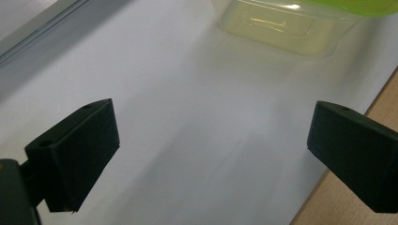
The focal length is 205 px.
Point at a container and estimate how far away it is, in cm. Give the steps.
Position in the image: (276, 28)
Edges: (226, 10), (341, 36)
Span in pixels = √((341 − 226)² + (36 − 10)²) = 118 px
True span ≈ 8.9 cm
Distance from the camera = focal length × true span ÷ span in pixels = 205 × 8.9 ÷ 118 = 15.5 cm
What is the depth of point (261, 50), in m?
0.15
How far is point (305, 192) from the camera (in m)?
0.11
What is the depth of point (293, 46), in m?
0.15
